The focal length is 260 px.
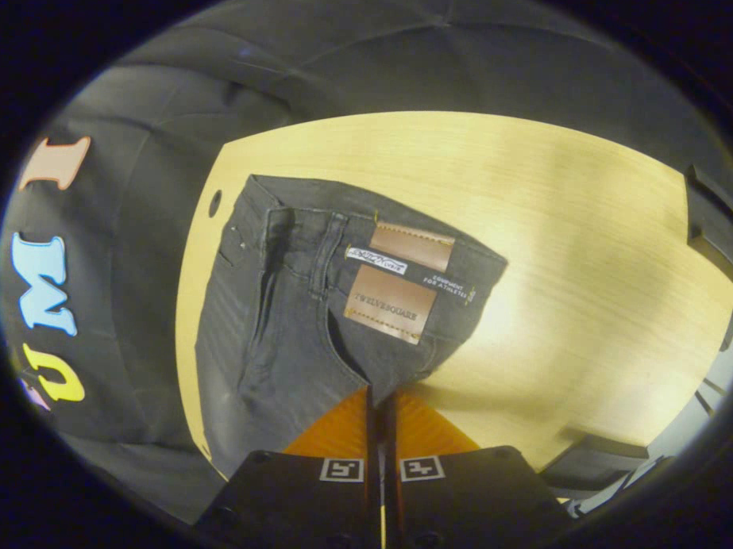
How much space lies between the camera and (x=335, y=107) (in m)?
0.51

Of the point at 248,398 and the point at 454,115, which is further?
the point at 248,398

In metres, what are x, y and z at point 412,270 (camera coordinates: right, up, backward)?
(0.026, 0.002, -0.139)

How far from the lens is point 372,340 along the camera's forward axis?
0.15 m

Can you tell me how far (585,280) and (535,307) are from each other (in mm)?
34

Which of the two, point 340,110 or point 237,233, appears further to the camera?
point 340,110

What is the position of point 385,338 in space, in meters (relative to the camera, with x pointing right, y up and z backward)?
(0.011, -0.043, -0.144)

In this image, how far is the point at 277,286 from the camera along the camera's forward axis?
203 millimetres

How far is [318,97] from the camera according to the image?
466mm

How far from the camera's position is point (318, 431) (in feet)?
0.29

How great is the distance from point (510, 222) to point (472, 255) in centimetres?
3.3

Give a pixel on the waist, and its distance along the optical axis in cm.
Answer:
(377, 230), 15.7 cm

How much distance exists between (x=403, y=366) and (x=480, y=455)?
8.2 cm

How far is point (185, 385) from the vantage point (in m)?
0.51

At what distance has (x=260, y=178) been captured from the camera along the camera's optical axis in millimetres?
262

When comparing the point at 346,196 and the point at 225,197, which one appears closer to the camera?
the point at 346,196

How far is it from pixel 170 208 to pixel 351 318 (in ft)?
2.27

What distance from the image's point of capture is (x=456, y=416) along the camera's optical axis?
125 millimetres
